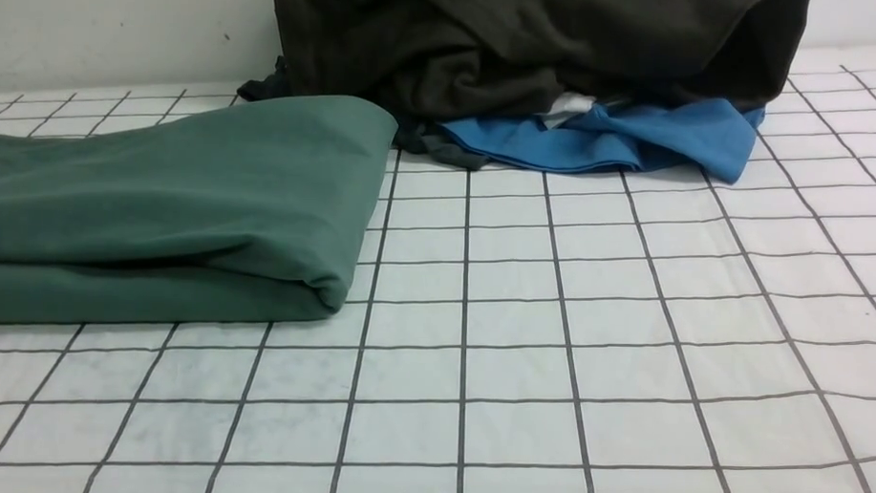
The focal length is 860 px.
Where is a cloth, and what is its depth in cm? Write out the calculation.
Location: (644, 137)
Edges: (443, 125), (754, 142)
Apparent span = sqrt((754 - 443)^2 + (142 - 125)^2) = 311 px
Actual span: about 19.4 cm
Distance = focal length * actual span / apparent span = 860 * 19.4 / 311 = 53.6 cm
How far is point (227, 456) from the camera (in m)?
0.351
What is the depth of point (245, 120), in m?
0.535
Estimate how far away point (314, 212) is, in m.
0.451
